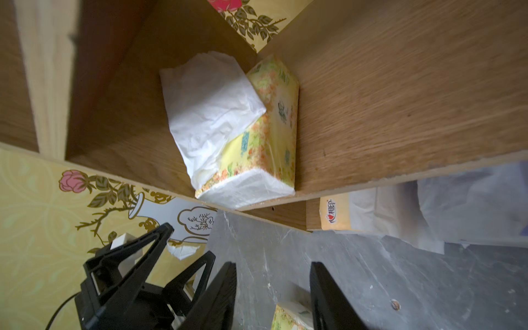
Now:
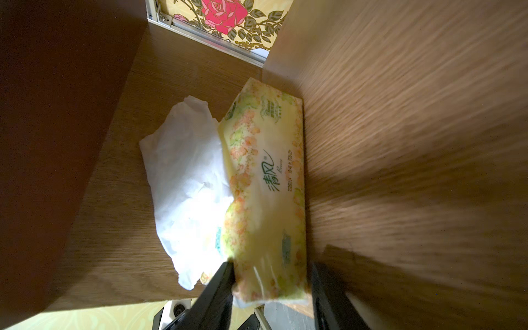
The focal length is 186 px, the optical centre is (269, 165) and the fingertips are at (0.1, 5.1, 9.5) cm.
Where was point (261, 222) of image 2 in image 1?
[276, 134]
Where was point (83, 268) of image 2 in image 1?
[104, 140]
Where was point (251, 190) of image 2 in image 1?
[272, 114]
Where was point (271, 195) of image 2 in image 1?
[282, 124]
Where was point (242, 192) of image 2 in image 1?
[267, 113]
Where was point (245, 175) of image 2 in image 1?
[269, 104]
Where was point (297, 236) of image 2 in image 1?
[292, 154]
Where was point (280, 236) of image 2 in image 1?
[285, 148]
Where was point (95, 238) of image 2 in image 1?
[116, 121]
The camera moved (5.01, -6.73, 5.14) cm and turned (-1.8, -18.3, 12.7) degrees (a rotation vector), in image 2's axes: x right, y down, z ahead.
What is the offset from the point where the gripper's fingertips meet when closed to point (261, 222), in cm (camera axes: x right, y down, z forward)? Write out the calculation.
In image 1: (276, 134)
Lens distortion: small
Without the rotation = (276, 134) rotated by (1.8, 18.3, -12.7) degrees = (330, 118)
Shift in y = 118 - 222 = -104 px
Pixels from centre = 118 - 165 = -47 px
Depth = (focal length × move down - pixels from centre × move ahead) / shift = (186 × (-6.73) - (-47) × 5.14) / (-104) = (-1251.78 - (-241.58)) / (-104) = -1010.2 / (-104) = 9.7 cm
Right of the camera ≈ -0.4 cm
Down from the camera ≈ 2.8 cm
From the fingertips = (right, down, depth) - fingertips = (-0.4, 2.8, 9.7) - (0.1, 5.1, 9.5) = (-0.5, -2.3, 0.2) cm
Between the fingers? no
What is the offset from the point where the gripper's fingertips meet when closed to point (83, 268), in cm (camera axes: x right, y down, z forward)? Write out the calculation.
In image 1: (104, 140)
Lens distortion: small
Without the rotation = (104, 140) rotated by (1.8, 18.3, -12.7) degrees = (187, 164)
Shift in x = 187 - 83 = 104 px
Pixels from centre = 187 - 269 = -82 px
Depth = (focal length × move right - pixels from centre × move ahead) / shift = (186 × 5.01 - (-82) × 5.14) / 104 = (931.86 - (-421.48)) / 104 = 1353.34 / 104 = 13.0 cm
Right of the camera ≈ -13.1 cm
Down from the camera ≈ 6.7 cm
From the fingertips = (right, down, depth) - fingertips = (-13.1, 6.7, 13.0) - (0.1, 5.1, 9.5) = (-13.2, 1.6, 3.5) cm
Between the fingers? no
